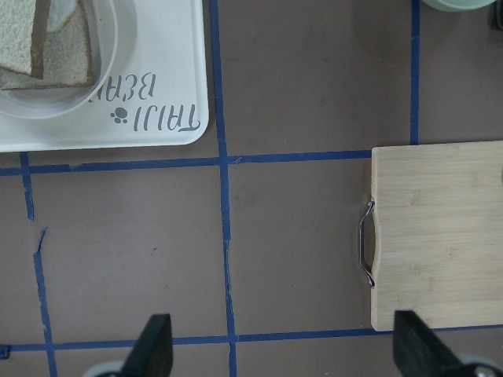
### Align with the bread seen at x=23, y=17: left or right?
left

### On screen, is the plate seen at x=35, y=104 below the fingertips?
no

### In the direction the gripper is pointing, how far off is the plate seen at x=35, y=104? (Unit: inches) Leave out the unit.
11.6

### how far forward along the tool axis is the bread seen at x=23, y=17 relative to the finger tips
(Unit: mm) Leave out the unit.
237

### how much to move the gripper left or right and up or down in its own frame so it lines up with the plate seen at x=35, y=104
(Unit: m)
left 0.277 and up 0.134

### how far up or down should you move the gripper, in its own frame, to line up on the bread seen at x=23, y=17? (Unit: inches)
up 8.5

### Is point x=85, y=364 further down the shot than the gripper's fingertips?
yes

